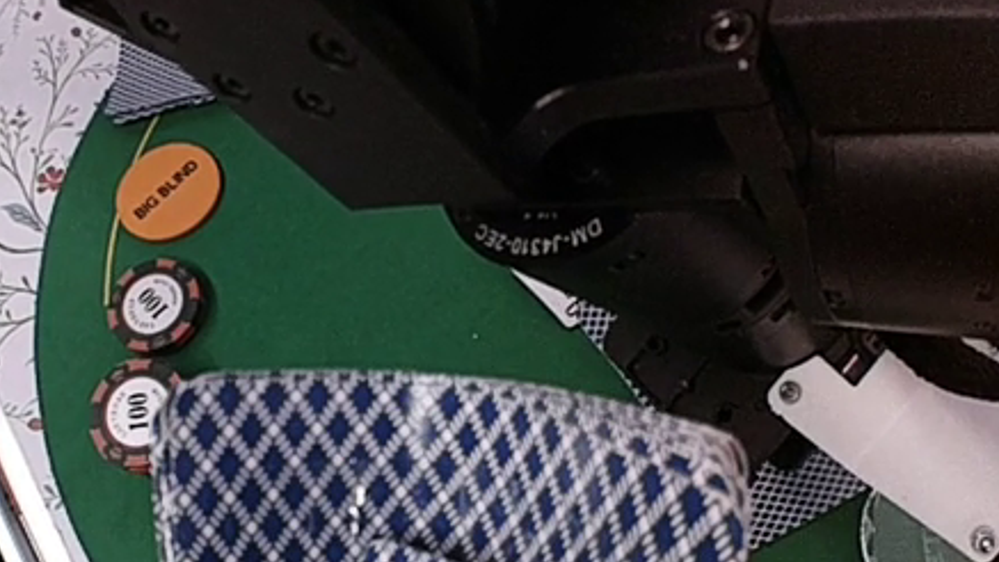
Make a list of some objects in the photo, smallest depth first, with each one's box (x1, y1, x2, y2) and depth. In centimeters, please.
1. black poker chip: [91, 361, 181, 475], 27.0 cm
2. black poker chip: [107, 258, 208, 354], 30.0 cm
3. orange big blind button: [117, 144, 224, 242], 32.3 cm

